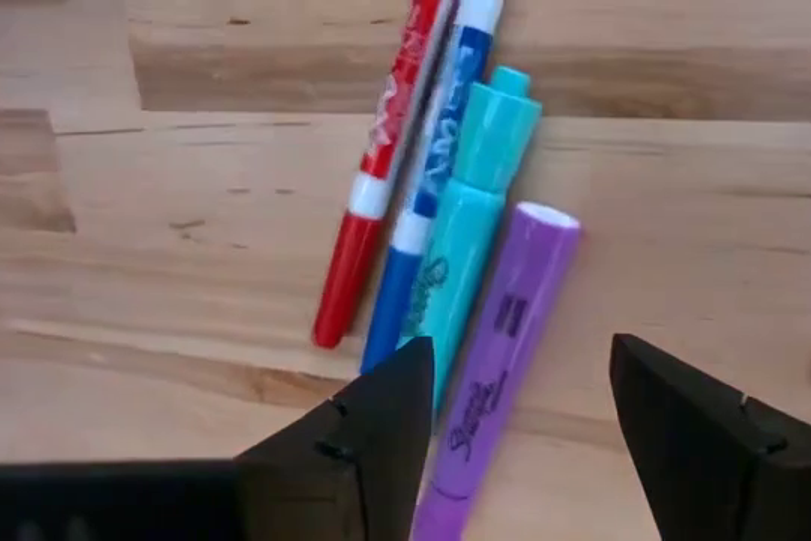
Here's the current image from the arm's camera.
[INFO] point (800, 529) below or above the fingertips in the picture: below
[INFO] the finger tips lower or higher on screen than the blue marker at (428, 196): lower
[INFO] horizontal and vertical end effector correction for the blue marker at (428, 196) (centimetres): left by 2.4; up by 2.9
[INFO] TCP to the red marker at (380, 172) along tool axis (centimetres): 3.9
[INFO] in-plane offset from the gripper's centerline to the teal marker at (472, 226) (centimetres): left by 1.3; up by 2.3
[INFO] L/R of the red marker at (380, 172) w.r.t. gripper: left
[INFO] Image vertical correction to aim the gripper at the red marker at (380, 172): up
